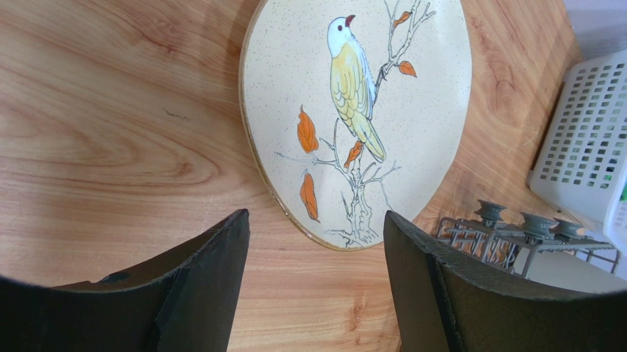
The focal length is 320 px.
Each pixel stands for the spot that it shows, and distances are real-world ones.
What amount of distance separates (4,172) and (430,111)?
26.0 centimetres

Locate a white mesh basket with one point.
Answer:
(581,147)

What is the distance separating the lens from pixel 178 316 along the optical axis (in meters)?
0.073

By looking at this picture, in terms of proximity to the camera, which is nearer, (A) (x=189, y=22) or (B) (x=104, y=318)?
(B) (x=104, y=318)

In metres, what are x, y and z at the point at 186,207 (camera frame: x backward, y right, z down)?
(-0.169, -0.070, 0.015)

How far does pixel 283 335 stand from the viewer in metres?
0.233

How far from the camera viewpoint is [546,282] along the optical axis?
427mm

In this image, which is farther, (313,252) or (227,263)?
(313,252)

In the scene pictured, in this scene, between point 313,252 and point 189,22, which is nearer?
point 189,22

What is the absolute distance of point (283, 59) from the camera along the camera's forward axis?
168mm

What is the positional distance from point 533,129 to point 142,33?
0.476 meters

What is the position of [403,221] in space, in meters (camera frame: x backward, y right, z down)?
(-0.126, 0.034, 0.017)

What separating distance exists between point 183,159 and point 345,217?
0.112 metres

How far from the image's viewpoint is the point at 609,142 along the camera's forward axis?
37.7 centimetres

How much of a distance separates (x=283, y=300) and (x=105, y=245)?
0.398 ft

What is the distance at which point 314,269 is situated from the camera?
0.782 feet

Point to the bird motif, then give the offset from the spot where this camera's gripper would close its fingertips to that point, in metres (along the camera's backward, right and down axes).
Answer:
(361, 110), offset (-0.068, 0.030, -0.066)

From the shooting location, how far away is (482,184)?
377mm

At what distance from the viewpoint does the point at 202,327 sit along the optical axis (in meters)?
0.088
